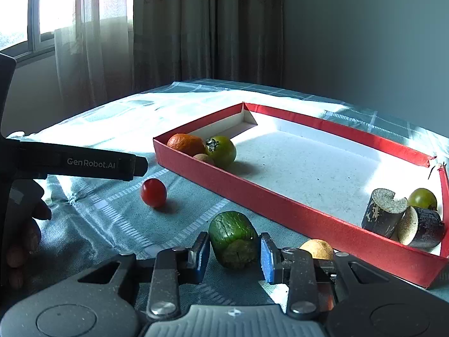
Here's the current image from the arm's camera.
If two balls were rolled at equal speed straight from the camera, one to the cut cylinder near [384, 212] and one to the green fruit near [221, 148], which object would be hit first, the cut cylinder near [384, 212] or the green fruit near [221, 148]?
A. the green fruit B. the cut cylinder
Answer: B.
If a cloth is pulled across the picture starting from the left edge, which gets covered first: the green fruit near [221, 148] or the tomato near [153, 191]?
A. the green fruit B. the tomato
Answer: B.
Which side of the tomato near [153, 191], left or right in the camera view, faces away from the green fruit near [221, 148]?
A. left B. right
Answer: A.
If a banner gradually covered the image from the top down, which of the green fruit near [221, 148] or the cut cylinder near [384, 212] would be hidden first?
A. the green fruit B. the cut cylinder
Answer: A.
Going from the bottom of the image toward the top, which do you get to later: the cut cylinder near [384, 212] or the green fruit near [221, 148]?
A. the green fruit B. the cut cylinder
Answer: A.
